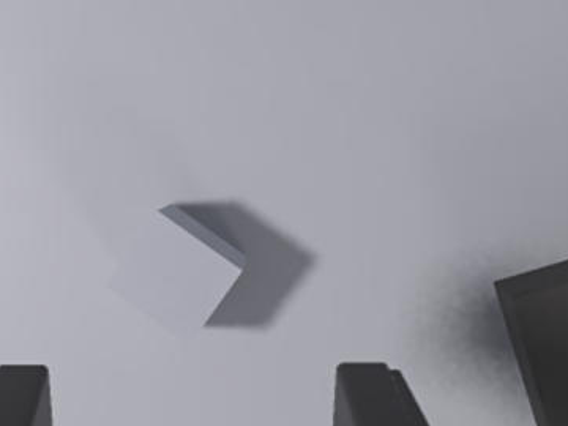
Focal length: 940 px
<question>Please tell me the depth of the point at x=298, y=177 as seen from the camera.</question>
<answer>22.2 centimeters</answer>
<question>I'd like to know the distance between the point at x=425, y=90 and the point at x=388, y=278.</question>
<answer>4.4 centimeters</answer>
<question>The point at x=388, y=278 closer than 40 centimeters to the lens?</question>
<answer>yes</answer>
